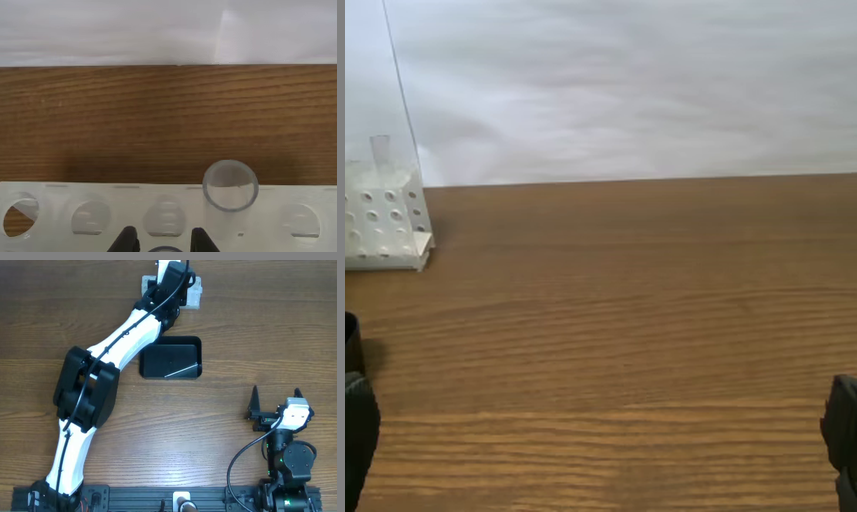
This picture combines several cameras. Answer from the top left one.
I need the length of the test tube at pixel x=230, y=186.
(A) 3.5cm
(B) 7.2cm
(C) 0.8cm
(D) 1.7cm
(A)

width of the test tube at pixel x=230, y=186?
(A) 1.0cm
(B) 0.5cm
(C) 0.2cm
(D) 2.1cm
(D)

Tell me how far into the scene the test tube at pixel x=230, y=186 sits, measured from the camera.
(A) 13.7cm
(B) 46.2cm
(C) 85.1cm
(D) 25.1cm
(A)

